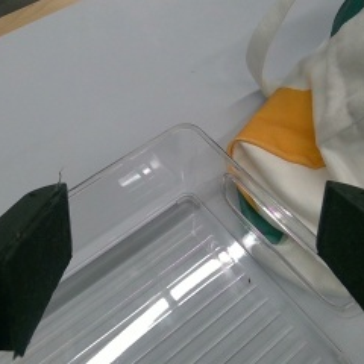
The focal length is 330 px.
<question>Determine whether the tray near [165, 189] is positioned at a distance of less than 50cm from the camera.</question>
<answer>Yep.</answer>
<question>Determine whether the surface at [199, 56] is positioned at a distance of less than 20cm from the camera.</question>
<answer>Nope.</answer>
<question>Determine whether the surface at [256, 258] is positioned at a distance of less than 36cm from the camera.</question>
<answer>Yep.</answer>
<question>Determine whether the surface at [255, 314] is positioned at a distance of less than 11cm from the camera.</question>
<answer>Nope.</answer>
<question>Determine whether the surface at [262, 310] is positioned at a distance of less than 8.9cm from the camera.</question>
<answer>Nope.</answer>
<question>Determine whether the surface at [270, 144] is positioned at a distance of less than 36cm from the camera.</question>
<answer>Yep.</answer>
